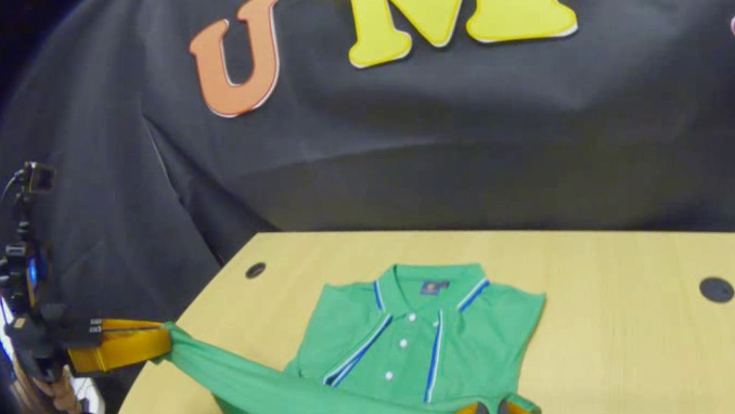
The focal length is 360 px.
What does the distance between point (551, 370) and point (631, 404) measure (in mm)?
102

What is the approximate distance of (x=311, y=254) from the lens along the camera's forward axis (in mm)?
724

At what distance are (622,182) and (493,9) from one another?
0.352m

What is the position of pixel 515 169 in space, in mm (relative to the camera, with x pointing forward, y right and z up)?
(499, 223, 71)

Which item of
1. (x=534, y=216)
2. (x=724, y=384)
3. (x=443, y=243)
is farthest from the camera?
(x=443, y=243)

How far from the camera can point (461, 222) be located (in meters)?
0.610

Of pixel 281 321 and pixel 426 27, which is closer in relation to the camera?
pixel 426 27

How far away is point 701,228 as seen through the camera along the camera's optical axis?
0.360 m

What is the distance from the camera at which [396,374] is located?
37.1cm

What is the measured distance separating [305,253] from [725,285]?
76.6cm

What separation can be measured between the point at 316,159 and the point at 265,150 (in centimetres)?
14.3

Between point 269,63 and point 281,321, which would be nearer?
point 281,321

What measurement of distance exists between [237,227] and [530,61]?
0.844 meters

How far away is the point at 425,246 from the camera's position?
0.607m

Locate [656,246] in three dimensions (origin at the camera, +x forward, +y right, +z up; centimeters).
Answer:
(38.6, 42.9, -5.5)

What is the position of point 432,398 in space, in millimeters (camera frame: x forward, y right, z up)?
(315, 55, -230)

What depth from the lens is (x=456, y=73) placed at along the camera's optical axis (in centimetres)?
46.8

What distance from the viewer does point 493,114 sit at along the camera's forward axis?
0.470 meters

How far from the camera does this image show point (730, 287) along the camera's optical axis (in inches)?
9.94

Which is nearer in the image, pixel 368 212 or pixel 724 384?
pixel 724 384

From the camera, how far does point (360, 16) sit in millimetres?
497

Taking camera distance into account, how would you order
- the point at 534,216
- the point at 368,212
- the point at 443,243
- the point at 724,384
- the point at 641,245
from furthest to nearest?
1. the point at 368,212
2. the point at 443,243
3. the point at 534,216
4. the point at 641,245
5. the point at 724,384

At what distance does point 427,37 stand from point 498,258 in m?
0.408
